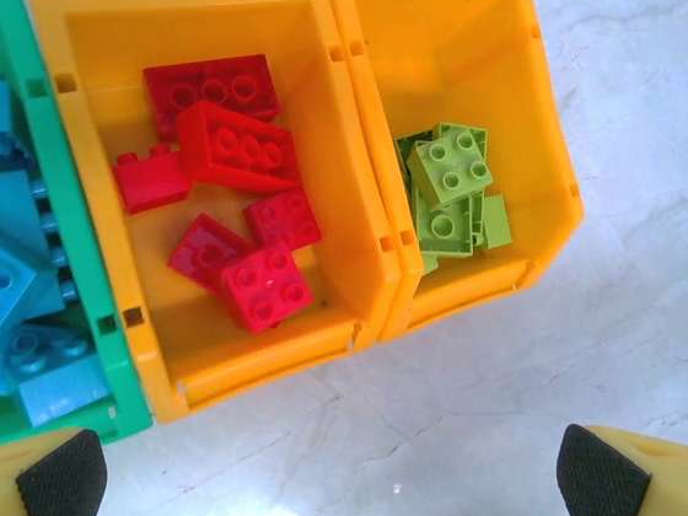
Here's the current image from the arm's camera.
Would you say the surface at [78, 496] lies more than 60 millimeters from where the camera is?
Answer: Yes
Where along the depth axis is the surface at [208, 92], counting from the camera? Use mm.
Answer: 249 millimeters
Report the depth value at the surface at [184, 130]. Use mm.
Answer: 222 millimeters
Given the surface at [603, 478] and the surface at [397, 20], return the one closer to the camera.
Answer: The surface at [603, 478]
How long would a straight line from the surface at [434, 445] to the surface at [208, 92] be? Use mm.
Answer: 257 millimeters
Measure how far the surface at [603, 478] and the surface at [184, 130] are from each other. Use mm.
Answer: 208 millimeters
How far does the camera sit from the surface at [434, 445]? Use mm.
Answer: 319 millimeters
